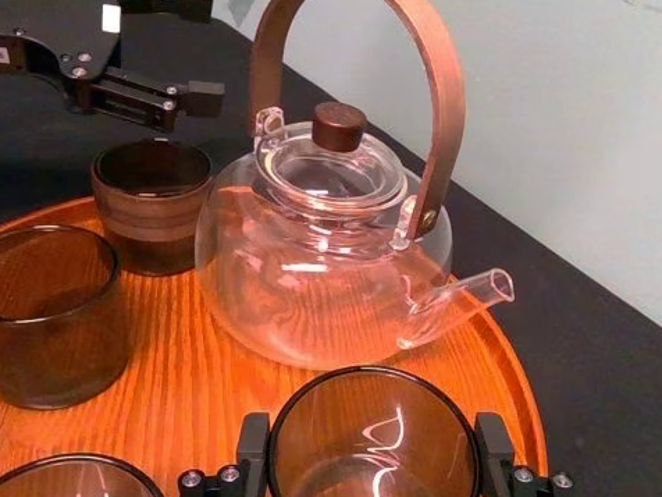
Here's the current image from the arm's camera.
### In this photo, does pixel x=390, y=59 lie less than 0.7 m from the point the shot was taken from?
Yes

### Depth to pixel x=365, y=166, please. (Unit: metres) Leave out the unit.
0.276

### What's the 3D distance pixel x=365, y=166 to pixel x=376, y=113? (Unit: metres) Leave out the unit.
0.319

### how much behind pixel x=92, y=485 is pixel x=376, y=113
(Unit: metres) Leave out the unit.
0.395

### Can you tell how far pixel x=274, y=74 is from the camera? (Unit: metres) Leave out the unit.
0.302

### Please estimate how far pixel x=398, y=70 lies from pixel x=390, y=59. (Unit: metres) Leave out the unit.
0.016

### depth of pixel x=242, y=112
(Unit: metres) Leave out the unit.
0.550

### Quick one: depth of pixel x=398, y=70? (Unit: metres) Leave out the unit.
0.537

